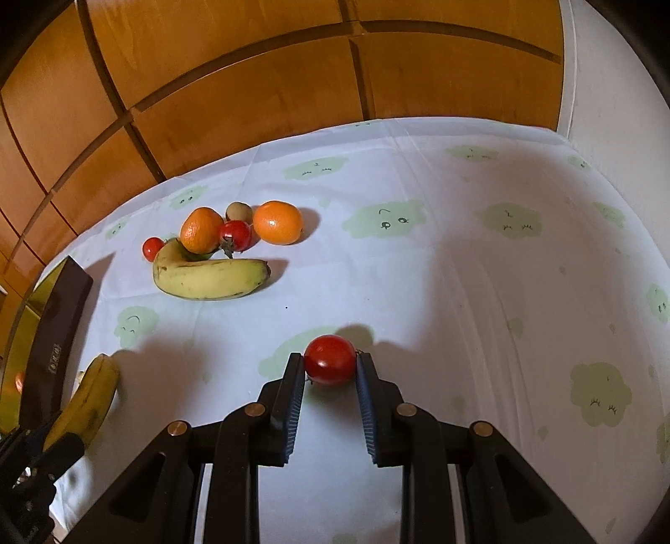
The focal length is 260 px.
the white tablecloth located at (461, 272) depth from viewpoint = 15.2cm
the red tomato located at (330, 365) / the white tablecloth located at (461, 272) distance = 10.5cm
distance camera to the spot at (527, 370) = 10.7cm
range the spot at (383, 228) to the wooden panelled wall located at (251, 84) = 30.4cm
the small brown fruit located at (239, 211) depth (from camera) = 21.2cm
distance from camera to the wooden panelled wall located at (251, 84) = 26.7cm
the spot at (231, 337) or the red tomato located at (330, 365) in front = the red tomato located at (330, 365)
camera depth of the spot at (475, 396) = 10.9cm
